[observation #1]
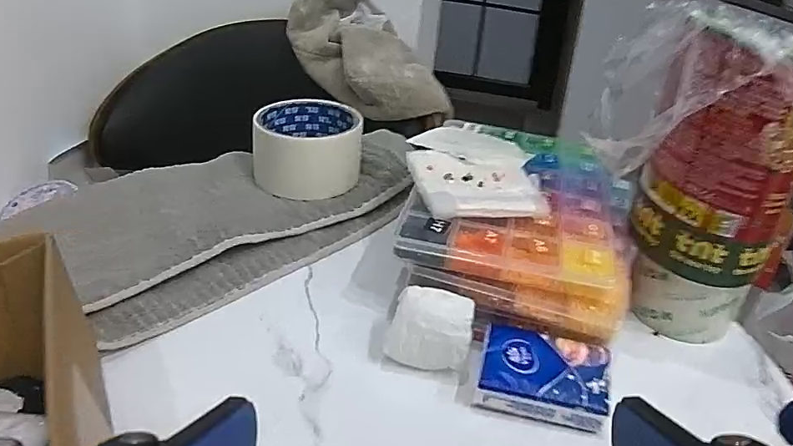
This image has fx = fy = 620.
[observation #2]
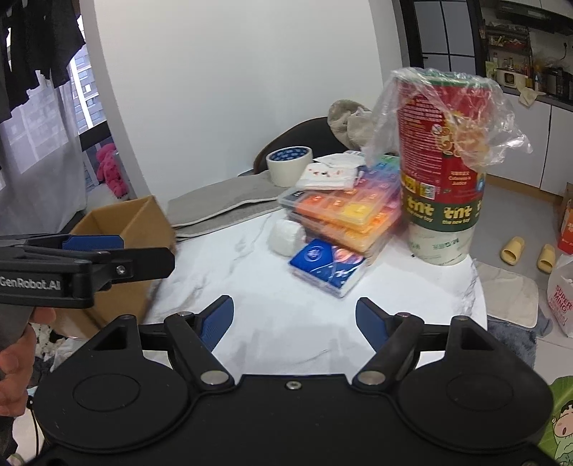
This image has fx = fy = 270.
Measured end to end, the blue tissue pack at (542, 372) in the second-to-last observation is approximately 0.070 m.
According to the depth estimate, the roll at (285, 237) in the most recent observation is 0.318 m from the camera.
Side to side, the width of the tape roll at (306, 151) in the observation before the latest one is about 0.083 m.
